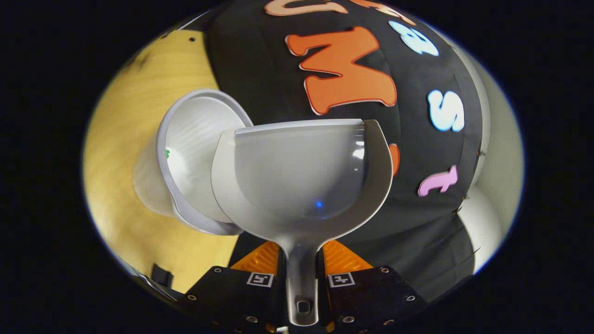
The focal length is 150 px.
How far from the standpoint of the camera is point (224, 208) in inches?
5.27

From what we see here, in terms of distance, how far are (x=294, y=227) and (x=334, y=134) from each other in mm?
130

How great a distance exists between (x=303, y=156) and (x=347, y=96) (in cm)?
32.5

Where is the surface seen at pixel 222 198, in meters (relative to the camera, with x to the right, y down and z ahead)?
(-0.081, 0.033, 0.141)

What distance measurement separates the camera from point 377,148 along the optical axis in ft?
0.513

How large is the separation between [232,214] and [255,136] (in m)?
0.106

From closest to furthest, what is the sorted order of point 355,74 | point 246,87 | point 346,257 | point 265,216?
point 346,257
point 265,216
point 355,74
point 246,87

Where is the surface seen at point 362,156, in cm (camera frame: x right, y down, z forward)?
(7.8, -2.0, 16.9)

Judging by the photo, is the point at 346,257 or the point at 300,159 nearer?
the point at 346,257

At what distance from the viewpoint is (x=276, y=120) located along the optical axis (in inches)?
18.25

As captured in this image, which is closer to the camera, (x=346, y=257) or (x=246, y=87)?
(x=346, y=257)

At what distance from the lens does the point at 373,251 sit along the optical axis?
42.5 cm

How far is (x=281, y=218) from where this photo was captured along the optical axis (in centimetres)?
16.4

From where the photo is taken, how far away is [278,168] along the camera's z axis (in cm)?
16.8

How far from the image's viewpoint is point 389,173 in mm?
134

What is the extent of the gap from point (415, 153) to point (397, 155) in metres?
0.080

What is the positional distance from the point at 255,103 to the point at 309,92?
0.192 meters

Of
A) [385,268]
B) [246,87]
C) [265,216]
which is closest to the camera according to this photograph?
[385,268]

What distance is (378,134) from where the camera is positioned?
0.156 meters

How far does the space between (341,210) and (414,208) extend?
0.569m

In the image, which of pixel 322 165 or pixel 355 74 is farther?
pixel 355 74

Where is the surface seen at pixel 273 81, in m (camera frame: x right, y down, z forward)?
(-0.080, -0.319, 0.386)

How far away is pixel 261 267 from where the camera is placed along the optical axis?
8.2 cm
